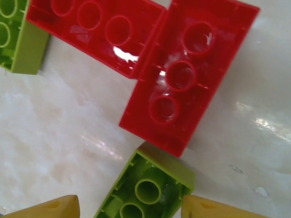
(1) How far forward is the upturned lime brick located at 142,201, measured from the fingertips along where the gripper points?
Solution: Roughly 0.5 cm
